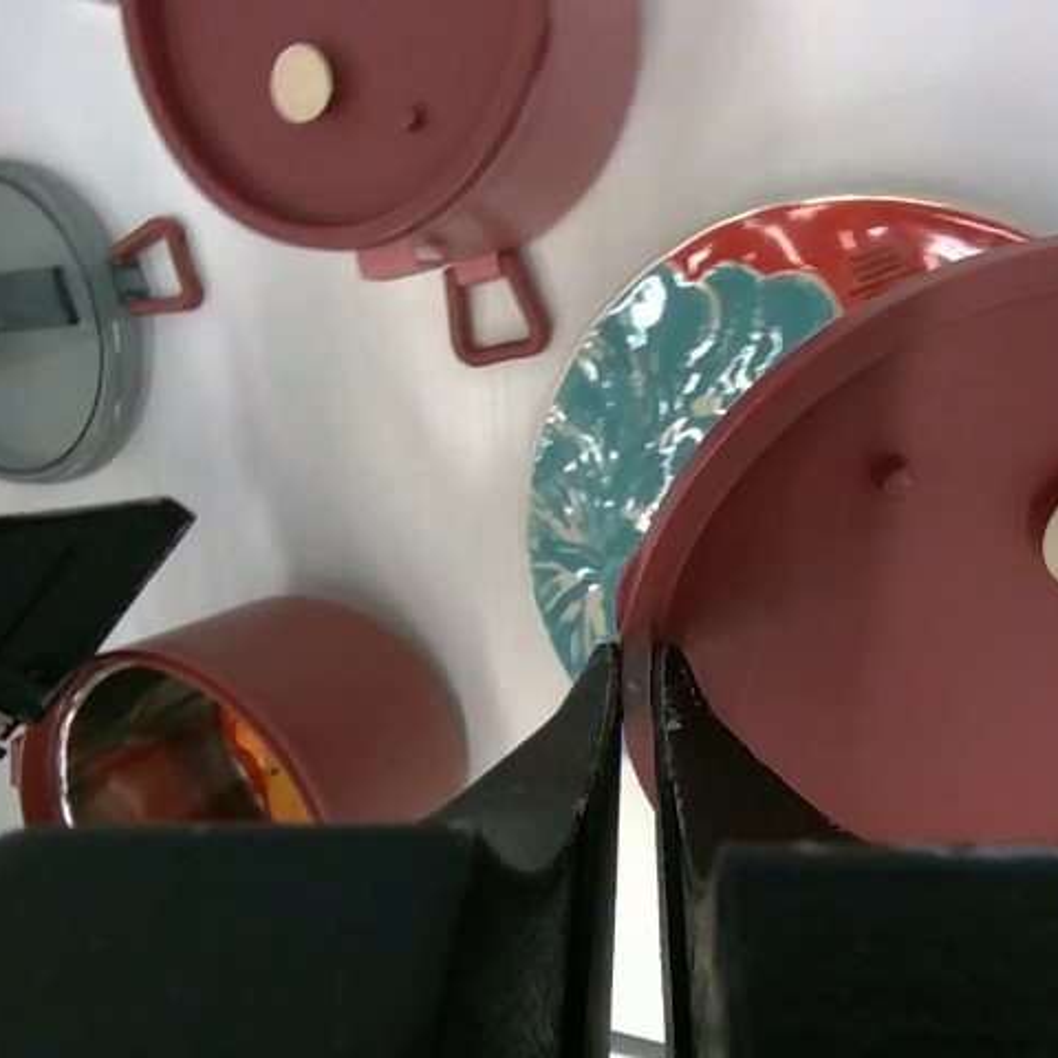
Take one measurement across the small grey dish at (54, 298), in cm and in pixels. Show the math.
Physical size ≈ 12.2 cm
Edge pixels: (78, 195), (78, 474)
Size in the image = 474 - 195 = 279 px
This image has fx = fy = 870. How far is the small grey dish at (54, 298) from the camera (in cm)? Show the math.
Distance from the camera = focal length * physical size / size in the image = 870 * 12.2 / 279 = 38.0 cm
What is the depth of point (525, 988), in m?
0.045
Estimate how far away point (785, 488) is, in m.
0.137
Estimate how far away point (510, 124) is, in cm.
23.3
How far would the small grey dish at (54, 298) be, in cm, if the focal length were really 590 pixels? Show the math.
Distance from the camera = focal length * physical size / size in the image = 590 * 12.2 / 279 = 25.8 cm
